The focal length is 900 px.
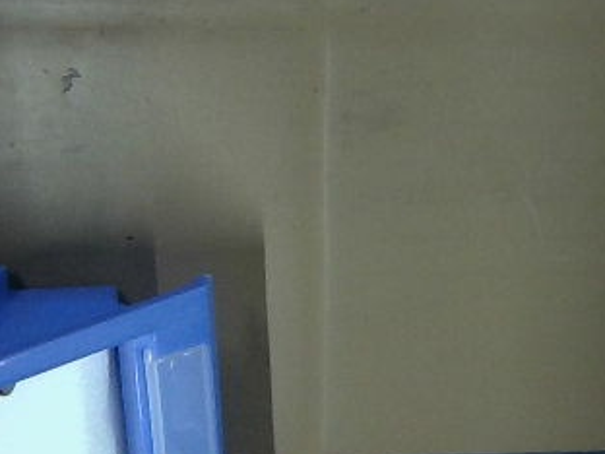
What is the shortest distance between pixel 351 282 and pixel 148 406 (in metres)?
0.116

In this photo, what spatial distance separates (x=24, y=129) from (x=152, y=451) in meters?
0.162

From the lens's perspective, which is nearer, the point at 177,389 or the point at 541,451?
the point at 177,389

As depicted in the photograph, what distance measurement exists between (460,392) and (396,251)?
0.284 ft

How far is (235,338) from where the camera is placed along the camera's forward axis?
0.466 m

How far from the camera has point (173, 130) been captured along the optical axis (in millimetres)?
435

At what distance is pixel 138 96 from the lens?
430mm

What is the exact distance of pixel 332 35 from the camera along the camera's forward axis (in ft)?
1.379

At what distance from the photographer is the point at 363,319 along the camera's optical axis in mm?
463

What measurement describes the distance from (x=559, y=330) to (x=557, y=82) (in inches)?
5.15

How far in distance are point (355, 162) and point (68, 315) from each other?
15.1 centimetres

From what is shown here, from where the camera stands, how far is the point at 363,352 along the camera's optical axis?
46.8 cm

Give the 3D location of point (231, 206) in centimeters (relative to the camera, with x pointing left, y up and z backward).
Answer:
(3.4, 1.0, -44.6)

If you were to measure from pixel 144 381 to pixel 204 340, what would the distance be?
0.031 m

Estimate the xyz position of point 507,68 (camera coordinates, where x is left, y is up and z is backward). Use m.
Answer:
(-0.099, 0.076, -0.424)

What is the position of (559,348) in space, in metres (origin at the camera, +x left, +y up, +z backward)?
(-0.135, -0.064, -0.467)

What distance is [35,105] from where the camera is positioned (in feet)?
1.418

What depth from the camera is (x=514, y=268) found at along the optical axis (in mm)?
454

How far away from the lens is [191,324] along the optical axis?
397 millimetres
